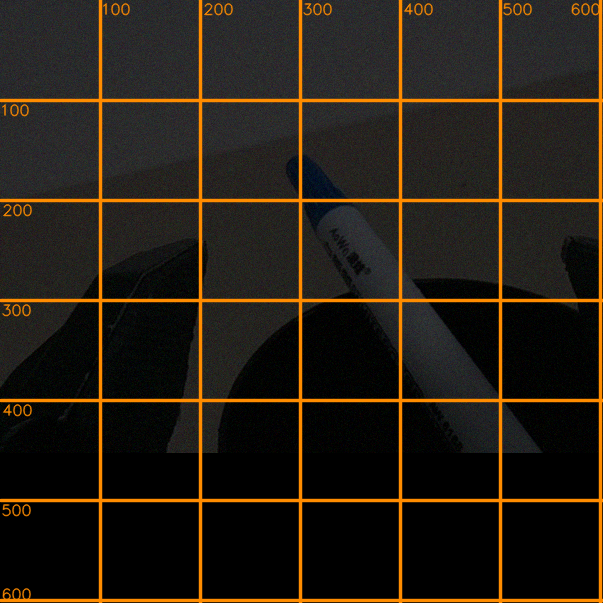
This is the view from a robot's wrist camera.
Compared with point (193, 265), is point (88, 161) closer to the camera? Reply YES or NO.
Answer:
NO.
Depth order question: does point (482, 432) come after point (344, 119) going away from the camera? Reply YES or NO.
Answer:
NO.
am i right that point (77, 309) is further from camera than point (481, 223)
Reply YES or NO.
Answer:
NO.
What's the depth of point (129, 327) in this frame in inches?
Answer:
2.7 inches.
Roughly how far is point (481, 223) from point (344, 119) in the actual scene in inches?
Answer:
11.9 inches.
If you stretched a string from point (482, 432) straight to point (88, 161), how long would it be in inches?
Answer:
21.1 inches.
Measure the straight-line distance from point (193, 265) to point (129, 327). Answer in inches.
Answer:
1.2 inches.
